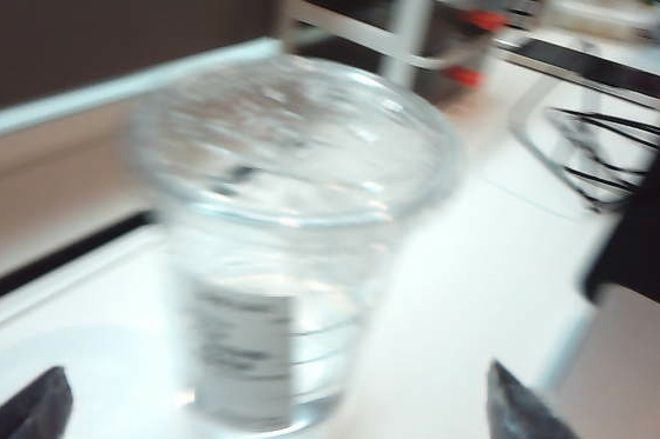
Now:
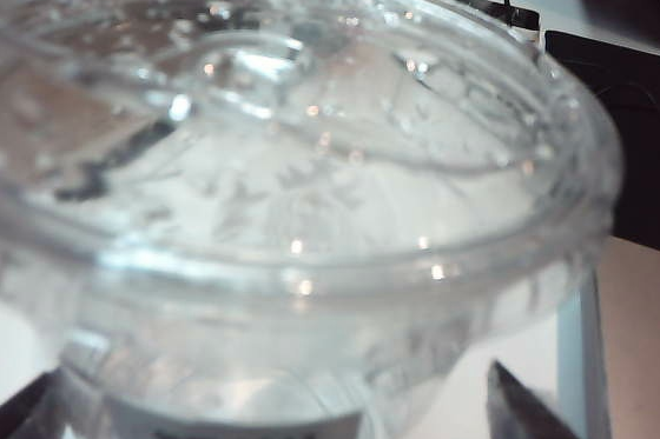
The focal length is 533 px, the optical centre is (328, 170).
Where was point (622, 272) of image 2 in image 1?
[624, 320]
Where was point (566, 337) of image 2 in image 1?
[557, 360]
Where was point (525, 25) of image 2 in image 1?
[657, 94]
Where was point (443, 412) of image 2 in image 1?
[433, 383]
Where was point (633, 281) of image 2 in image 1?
[630, 329]
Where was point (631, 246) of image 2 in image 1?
[646, 303]
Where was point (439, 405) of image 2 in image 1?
[431, 378]
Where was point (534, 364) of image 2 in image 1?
[522, 373]
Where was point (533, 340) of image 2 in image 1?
[530, 357]
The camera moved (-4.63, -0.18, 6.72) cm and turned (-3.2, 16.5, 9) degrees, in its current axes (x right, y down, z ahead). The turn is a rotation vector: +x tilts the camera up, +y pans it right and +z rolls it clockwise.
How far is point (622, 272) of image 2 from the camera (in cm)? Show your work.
Match in image 1: (624, 320)
Lens distortion: small
With the camera's turn undone = (624, 320) rotated by (3.2, -16.5, -9) degrees = (460, 243)
Shift in x = 460 - 622 = -162 px
Pixels from centre = 460 - 328 = 132 px
Depth = (focal length · move right - pixels from centre · move ahead) / shift = (533 · (-4.63) - 132 · 6.72) / (-162) = (-2467.79 - 887.04) / (-162) = -3354.83 / (-162) = 20.7 cm
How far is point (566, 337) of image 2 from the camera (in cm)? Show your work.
Match in image 1: (557, 360)
Lens distortion: small
With the camera's turn undone = (557, 360) rotated by (3.2, -16.5, -9) degrees = (411, 290)
Shift in x = 411 - 566 = -155 px
Pixels from centre = 411 - 328 = 83 px
Depth = (focal length · move right - pixels from centre · move ahead) / shift = (533 · (-4.63) - 83 · 6.72) / (-155) = (-2467.79 - 557.76) / (-155) = -3025.55 / (-155) = 19.5 cm
